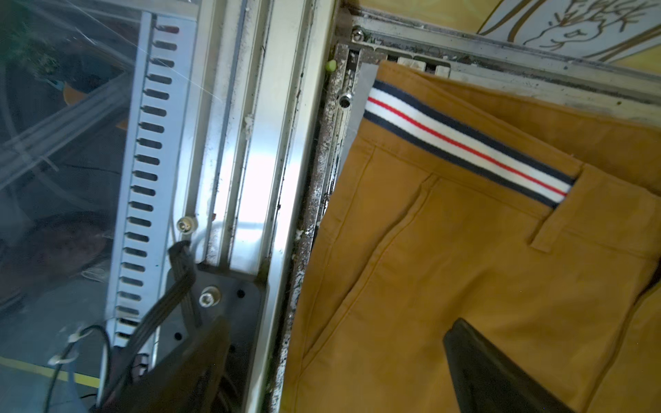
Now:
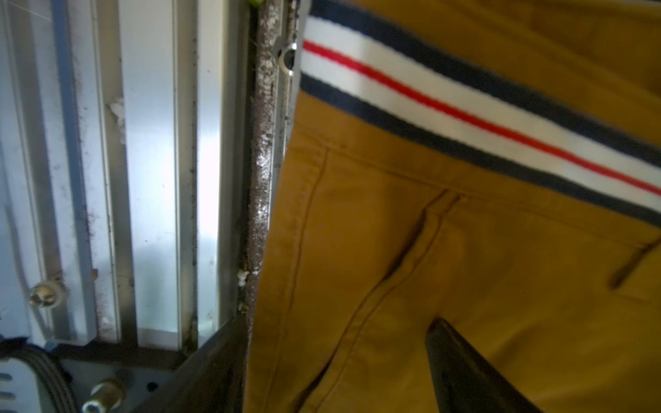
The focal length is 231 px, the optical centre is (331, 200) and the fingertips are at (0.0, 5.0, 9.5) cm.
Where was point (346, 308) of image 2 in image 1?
[373, 239]
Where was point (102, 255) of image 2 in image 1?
[221, 205]
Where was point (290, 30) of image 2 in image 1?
[345, 85]
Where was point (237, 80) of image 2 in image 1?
[315, 111]
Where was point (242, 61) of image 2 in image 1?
[318, 100]
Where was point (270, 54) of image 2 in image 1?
[334, 98]
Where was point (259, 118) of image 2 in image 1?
[323, 133]
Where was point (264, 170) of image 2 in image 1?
[322, 164]
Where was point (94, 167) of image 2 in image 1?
[230, 151]
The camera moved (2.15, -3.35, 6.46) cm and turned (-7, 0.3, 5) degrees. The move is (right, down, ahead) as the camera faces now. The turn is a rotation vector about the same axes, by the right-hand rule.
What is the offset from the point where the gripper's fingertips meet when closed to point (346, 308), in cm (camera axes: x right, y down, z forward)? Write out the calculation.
In image 1: (373, 239)
Lens distortion: small
With the camera's turn undone = (373, 239) rotated by (7, -0.3, -5) degrees = (373, 207)
Parallax in y = 207 − 308 = -101 px
Pixels from centre = 207 − 200 = 7 px
Depth = (focal length × move down − pixels from centre × move ahead) / parallax = (231 × (-3.35) − 7 × 6.46) / (-101) = (-773.85 − 45.22) / (-101) = -819.07 / (-101) = 8.1 cm
Right of the camera ≈ 0.5 cm
Down from the camera ≈ 3.6 cm
Offset = (right, down, depth) − fingertips = (0.5, 3.6, 8.1) − (0.0, 5.0, 9.5) = (0.5, -1.4, -1.4) cm
Between the fingers? no
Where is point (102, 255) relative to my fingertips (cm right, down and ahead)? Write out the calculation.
In image 1: (221, 205)
Lens distortion: small
With the camera's turn undone = (221, 205) rotated by (7, -0.3, -5) degrees = (219, 186)
Parallax in x = 219 − 102 = 117 px
Pixels from centre = 219 − 331 = -112 px
Depth = (focal length × move right − pixels from centre × move ahead) / parallax = (231 × 2.15 − (-112) × 6.46) / 117 = (496.65 − (-723.52)) / 117 = 1220.17 / 117 = 10.4 cm
Right of the camera ≈ -10.4 cm
Down from the camera ≈ 2.3 cm
Offset = (right, down, depth) − fingertips = (-10.4, 2.3, 10.4) − (0.0, 5.0, 9.5) = (-10.4, -2.7, 0.9) cm
Between the fingers? no
